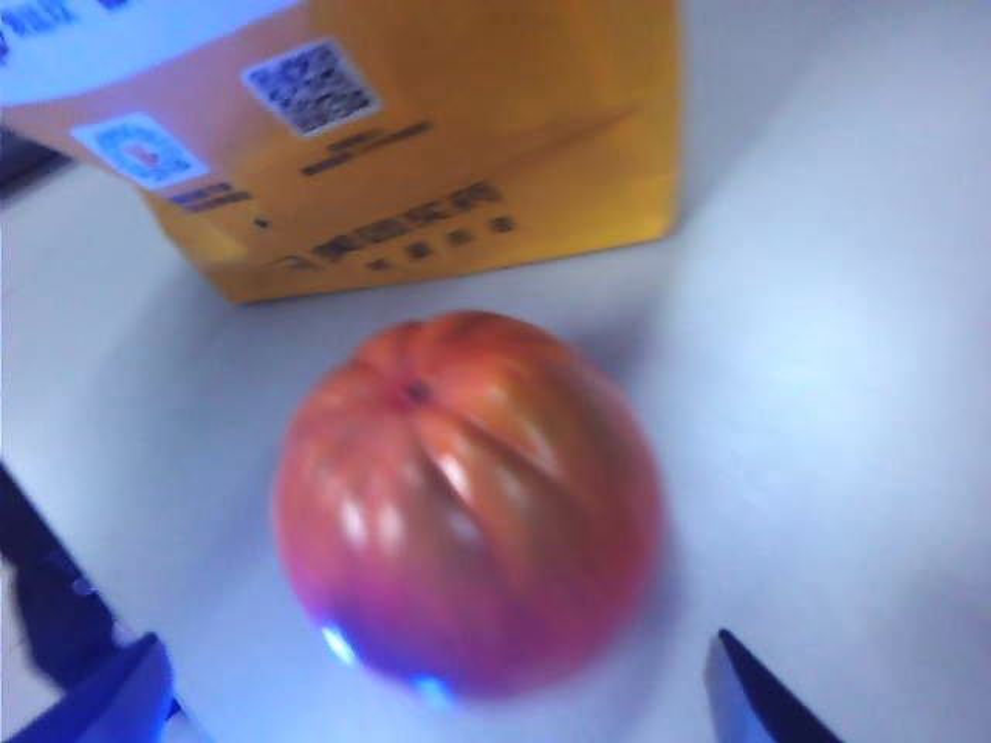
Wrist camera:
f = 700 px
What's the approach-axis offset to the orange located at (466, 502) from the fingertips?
2.1cm

